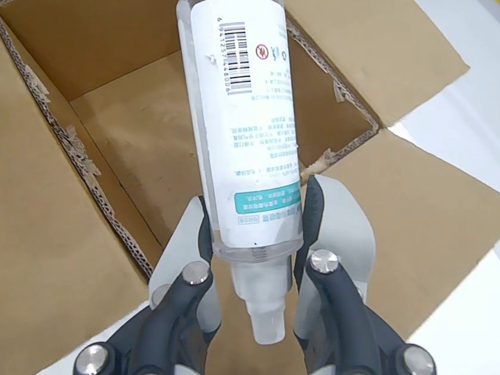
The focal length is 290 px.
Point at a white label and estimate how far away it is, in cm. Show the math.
Location: (241, 34)
Endpoints: (204, 125), (293, 115)
Apparent span = sqrt((293 - 204)**2 + (125 - 115)**2) = 90 px
Actual span ~ 3.2 cm
Distance = focal length * actual span / apparent span = 290 * 3.2 / 90 = 10.3 cm
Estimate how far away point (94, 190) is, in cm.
20.8
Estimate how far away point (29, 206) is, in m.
0.187
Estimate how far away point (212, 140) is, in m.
0.099
